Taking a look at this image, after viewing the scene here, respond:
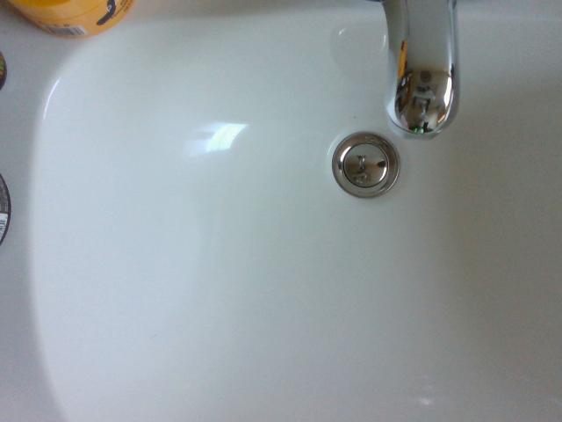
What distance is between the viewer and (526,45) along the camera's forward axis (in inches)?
12.28

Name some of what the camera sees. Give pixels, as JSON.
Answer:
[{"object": "faucet spout", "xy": [421, 75]}, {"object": "drain", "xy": [365, 163]}]
